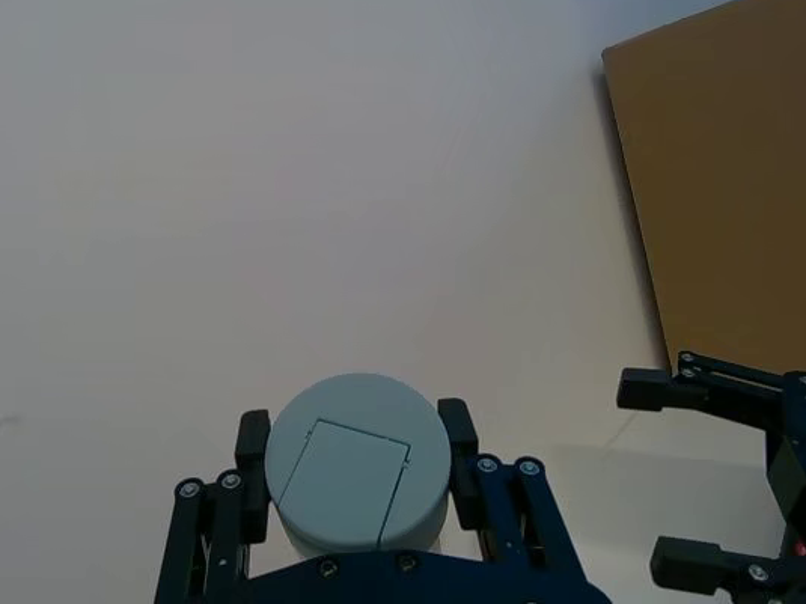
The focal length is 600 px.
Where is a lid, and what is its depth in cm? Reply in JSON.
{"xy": [351, 482], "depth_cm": 16.9}
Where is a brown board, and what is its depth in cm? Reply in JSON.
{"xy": [735, 183], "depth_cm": 77.0}
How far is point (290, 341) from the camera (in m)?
0.490
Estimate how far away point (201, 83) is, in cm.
46.7
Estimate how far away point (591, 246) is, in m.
0.806
